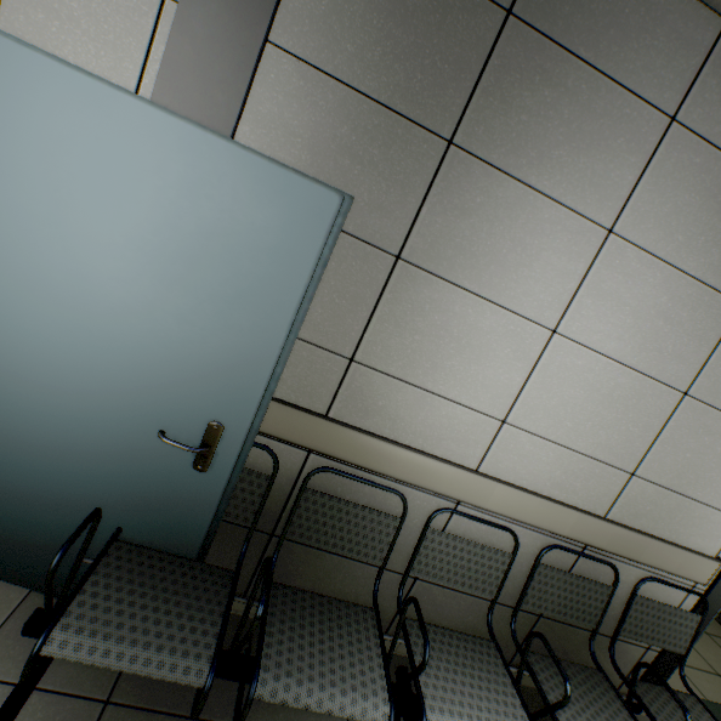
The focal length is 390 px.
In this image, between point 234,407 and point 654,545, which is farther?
point 654,545

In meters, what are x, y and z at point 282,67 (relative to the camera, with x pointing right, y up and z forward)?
(-0.29, 1.08, 1.40)

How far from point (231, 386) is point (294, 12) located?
1374mm

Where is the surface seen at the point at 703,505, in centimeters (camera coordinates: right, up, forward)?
(190, -80, 218)

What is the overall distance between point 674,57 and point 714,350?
1.31m

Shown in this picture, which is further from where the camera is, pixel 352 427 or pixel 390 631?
pixel 390 631

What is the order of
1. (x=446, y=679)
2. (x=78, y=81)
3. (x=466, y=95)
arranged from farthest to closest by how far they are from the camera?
(x=446, y=679), (x=466, y=95), (x=78, y=81)

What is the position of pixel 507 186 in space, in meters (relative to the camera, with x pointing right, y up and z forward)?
(0.61, 0.72, 1.60)

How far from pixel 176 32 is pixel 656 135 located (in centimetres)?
190

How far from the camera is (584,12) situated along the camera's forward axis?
146 centimetres

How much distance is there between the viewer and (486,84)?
1491 millimetres

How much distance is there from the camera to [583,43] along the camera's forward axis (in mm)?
1487

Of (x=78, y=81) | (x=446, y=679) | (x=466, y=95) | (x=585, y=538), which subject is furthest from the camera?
(x=585, y=538)

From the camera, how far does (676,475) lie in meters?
2.10

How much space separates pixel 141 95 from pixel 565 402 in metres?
2.20

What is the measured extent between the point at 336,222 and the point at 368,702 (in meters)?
1.74

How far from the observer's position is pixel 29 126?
1263 millimetres

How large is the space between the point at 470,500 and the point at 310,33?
2.10 meters

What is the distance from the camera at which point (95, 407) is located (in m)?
1.50

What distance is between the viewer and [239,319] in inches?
56.5

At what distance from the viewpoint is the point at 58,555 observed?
122cm

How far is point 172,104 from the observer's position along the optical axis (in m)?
1.38

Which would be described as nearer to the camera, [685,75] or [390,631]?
[685,75]
